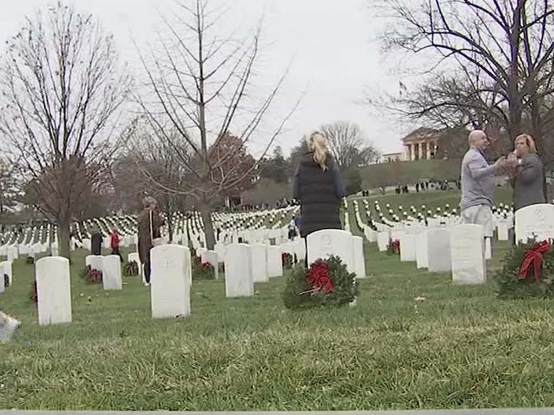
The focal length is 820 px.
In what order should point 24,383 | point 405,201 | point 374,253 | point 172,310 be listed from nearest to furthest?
1. point 24,383
2. point 172,310
3. point 374,253
4. point 405,201

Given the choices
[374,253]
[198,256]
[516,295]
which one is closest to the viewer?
[516,295]

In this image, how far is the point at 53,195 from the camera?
27665 mm

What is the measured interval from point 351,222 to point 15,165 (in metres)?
27.8

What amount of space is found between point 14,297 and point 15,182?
1378 centimetres

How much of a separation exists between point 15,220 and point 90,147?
25862 mm

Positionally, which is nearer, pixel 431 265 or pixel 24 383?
pixel 24 383

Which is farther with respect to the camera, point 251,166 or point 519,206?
point 251,166

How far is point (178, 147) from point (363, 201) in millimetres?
48485

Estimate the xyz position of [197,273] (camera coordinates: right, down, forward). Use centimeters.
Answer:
(-176, 146, 1802)

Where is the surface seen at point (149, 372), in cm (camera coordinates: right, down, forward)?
(-78, 101, 501)

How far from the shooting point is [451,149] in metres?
30.5

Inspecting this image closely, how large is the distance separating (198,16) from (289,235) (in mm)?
8825

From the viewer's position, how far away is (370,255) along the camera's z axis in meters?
23.9

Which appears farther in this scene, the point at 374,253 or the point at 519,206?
the point at 374,253

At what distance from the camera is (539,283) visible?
678 centimetres

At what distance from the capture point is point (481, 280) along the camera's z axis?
9142 millimetres

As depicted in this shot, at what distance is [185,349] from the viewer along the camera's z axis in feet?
17.7

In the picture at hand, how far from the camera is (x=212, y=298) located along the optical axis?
11.8 metres

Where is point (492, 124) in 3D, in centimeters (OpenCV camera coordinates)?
(703, -269, 2670)

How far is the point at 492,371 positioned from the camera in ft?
14.8

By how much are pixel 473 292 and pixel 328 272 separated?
1.66 meters

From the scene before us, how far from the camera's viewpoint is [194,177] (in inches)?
1041
